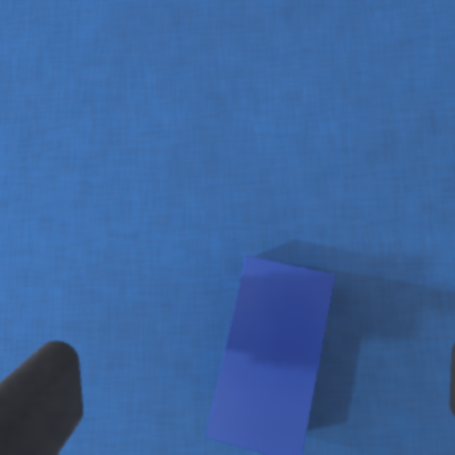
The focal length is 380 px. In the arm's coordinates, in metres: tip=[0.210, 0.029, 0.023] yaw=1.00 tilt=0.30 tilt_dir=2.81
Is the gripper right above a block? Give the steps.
Block: at (271, 357)
Where the gripper would land: (272, 344)
Error right in the picture: about -0.001 m
Error up in the picture: about -0.004 m
Picture right, in the arm's axes = (cos(yaw), sin(yaw)) = (cos(1.00), sin(1.00)) = (0.540, 0.841)
Picture up, in the arm's axes = (-sin(yaw), cos(yaw)) = (-0.841, 0.540)
Move = error right * picture right + error up * picture up = -0.001 * (0.540, 0.841) + (-0.004) * (-0.841, 0.540) = (0.003, -0.003) m
Goal = tip + move = (0.210, 0.029) + (0.003, -0.003) = (0.213, 0.026) m
Length of the move = sqrt(0.003^2 + (-0.003)^2) = 0.004 m
Lined up (within 0.02 m)? 0.004 < 0.02, so yes
